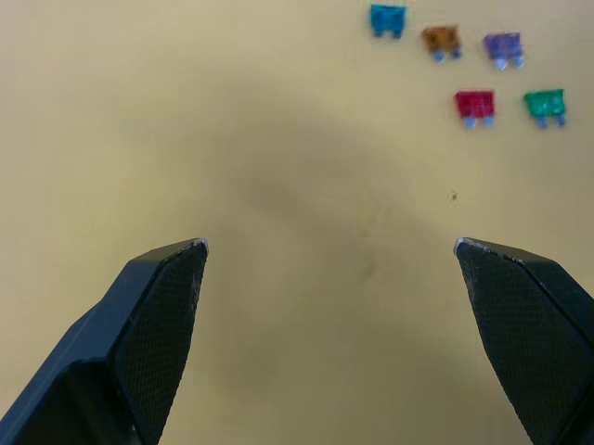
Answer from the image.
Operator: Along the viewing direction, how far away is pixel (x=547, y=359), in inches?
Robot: Around 2.6 in.
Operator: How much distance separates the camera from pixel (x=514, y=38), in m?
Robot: Around 0.194 m.
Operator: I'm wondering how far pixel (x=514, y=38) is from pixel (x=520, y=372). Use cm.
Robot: Around 19.0 cm.
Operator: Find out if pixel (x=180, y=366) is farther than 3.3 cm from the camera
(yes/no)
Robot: Yes.
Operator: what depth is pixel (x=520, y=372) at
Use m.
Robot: Around 0.073 m.
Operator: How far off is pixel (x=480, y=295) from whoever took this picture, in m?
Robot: Around 0.092 m.
